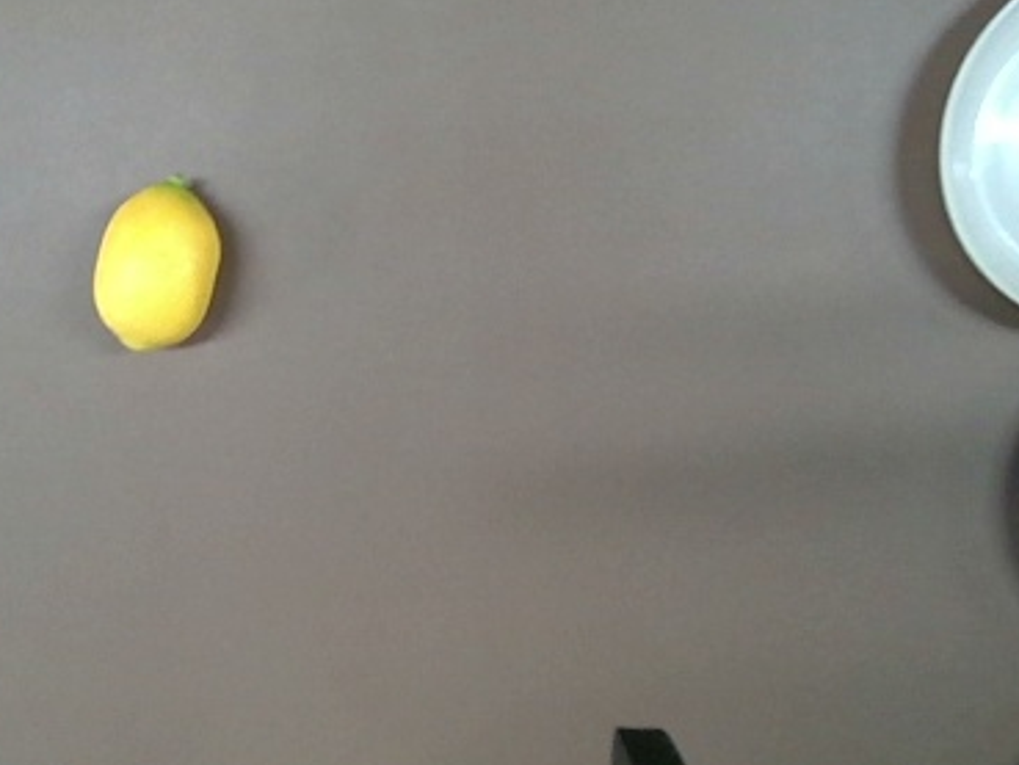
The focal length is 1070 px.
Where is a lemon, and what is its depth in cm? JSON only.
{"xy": [158, 266], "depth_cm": 54.4}
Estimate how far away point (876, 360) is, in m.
0.590
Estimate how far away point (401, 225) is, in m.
0.590
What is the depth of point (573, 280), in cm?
59.1
